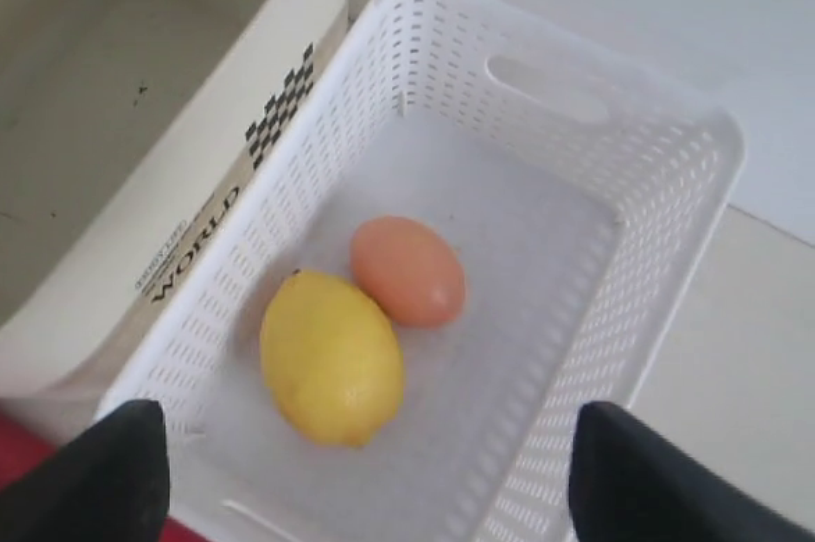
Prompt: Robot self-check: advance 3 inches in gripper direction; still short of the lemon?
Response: yes

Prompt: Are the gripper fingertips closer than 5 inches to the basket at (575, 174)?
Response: no

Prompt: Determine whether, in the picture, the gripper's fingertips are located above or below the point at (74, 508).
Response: The gripper's fingertips appear above the point at (74, 508) in the picture.

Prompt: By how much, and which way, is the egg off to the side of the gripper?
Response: That's 0.6 inches right.

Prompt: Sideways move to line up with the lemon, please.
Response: Looks like 0.5 inches left.

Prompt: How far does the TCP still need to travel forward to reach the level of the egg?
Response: 6.4 inches along the approach axis.

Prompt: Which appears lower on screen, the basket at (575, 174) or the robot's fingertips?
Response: The robot's fingertips are lower in the picture.

